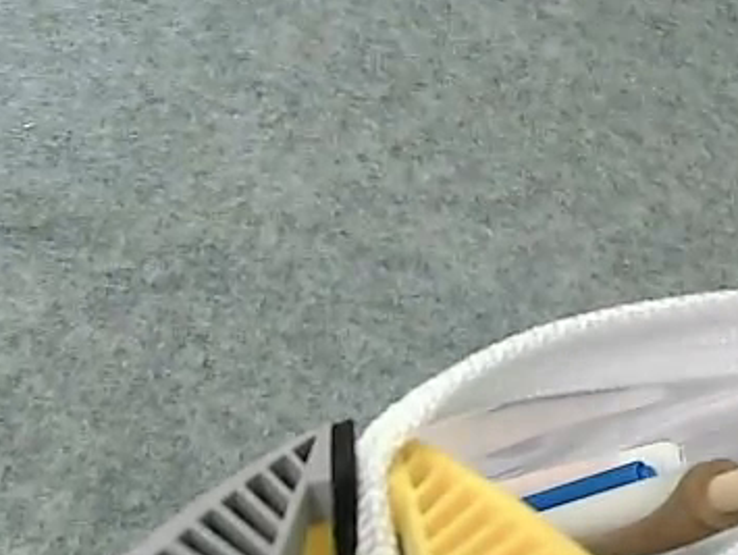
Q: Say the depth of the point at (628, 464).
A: Roughly 172 mm
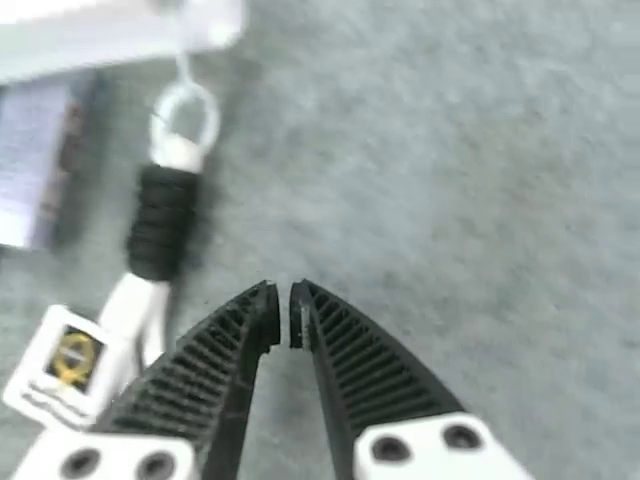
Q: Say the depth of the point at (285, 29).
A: Roughly 152 mm
